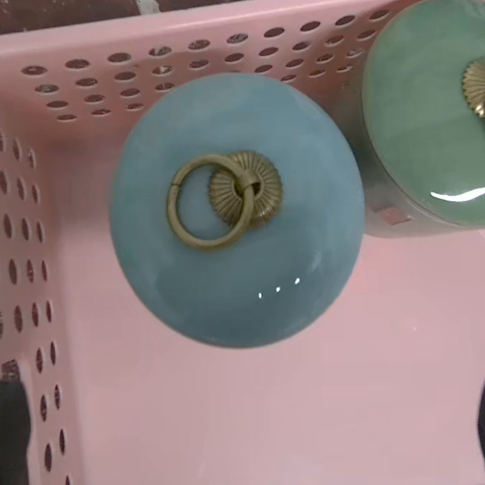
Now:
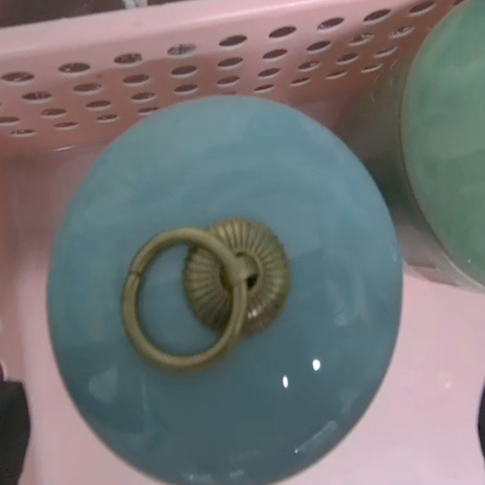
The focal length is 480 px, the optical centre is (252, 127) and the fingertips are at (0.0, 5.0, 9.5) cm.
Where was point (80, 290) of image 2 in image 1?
[137, 199]
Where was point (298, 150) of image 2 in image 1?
[287, 109]
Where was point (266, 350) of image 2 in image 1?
[266, 240]
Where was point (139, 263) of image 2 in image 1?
[179, 177]
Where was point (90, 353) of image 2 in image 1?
[144, 241]
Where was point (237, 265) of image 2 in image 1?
[246, 176]
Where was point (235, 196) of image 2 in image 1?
[244, 137]
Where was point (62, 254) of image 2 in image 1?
[123, 177]
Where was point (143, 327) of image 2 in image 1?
[181, 220]
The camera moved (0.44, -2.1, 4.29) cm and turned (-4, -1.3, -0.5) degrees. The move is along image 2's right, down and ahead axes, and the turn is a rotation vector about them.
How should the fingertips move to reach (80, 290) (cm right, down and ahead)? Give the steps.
Match in image 1: (137, 199)
Lens distortion: small
Corrected for the turn = (137, 199) rotated by (4, 1.3, 0.5) degrees = (149, 164)
Disparity in y = 164 − 290 = -126 px
Pixels from centre = 164 − 127 = 37 px
Depth = (focal length × move down − pixels from centre × move ahead) / disparity = (480 × (-2.1) − 37 × 4.29) / (-126) = (-1008 − 158.73) / (-126) = -1166.73 / (-126) = 9.3 cm
Right of the camera ≈ -3.3 cm
Down from the camera ≈ 3.0 cm
From the fingertips = (right, down, depth) − fingertips = (-3.3, 3.0, 9.3) − (0.0, 5.0, 9.5) = (-3.3, -2.0, -0.2) cm
Between the fingers? no
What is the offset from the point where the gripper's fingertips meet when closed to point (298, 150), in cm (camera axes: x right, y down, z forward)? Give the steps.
Match in image 1: (287, 109)
Lens distortion: small
Corrected for the turn = (287, 109) rotated by (4, 1.3, 0.5) degrees = (298, 76)
Disparity in y = 76 − 150 = -74 px
Pixels from centre = 76 − 127 = -51 px
Depth = (focal length × move down − pixels from centre × move ahead) / disparity = (480 × (-2.1) − (-51) × 4.29) / (-74) = (-1008 − (-218.79)) / (-74) = -789.21 / (-74) = 10.7 cm
Right of the camera = (x − centre x) × depth / focal length = (298 − 252) × 10.7 / 480 = 1.0 cm
Down from the camera = (y − centre y) × depth / focal length = (150 − 127) × 10.7 / 480 = 0.5 cm
From the fingertips = (right, down, depth) − fingertips = (1.0, 0.5, 10.7) − (0.0, 5.0, 9.5) = (1.0, -4.5, 1.2) cm
Between the fingers? no
